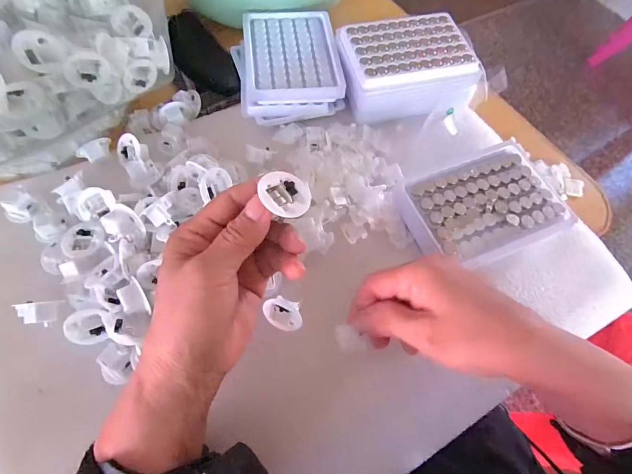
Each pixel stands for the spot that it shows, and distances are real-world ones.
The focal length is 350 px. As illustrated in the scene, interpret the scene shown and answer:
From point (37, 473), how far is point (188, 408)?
0.14 m

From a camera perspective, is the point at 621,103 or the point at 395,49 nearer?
the point at 395,49

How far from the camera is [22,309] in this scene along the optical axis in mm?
263

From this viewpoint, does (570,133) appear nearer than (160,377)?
No

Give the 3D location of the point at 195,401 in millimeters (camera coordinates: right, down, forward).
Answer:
(-70, 95, 203)

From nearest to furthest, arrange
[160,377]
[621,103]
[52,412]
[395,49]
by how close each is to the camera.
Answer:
[160,377], [52,412], [395,49], [621,103]

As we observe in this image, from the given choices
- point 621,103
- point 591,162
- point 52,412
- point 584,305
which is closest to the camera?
point 52,412

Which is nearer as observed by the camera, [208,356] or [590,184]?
[208,356]

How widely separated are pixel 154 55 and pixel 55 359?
0.891 ft

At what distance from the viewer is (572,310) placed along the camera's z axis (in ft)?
1.04

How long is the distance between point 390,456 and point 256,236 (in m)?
0.19

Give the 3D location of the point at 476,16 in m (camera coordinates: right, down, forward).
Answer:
(0.848, -1.167, 1.864)

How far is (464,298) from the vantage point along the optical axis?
0.665 ft

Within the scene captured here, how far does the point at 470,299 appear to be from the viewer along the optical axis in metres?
0.20

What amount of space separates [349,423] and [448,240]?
0.543 feet

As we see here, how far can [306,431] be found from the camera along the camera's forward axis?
0.27 meters

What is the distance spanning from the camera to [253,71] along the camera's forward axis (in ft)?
1.18

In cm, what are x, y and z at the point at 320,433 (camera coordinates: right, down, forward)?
(0.3, 15.2, 27.1)

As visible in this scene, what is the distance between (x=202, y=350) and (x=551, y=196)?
0.31 m

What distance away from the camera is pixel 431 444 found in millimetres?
259

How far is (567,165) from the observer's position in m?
0.38

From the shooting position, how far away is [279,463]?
0.858ft

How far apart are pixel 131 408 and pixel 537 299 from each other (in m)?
0.33
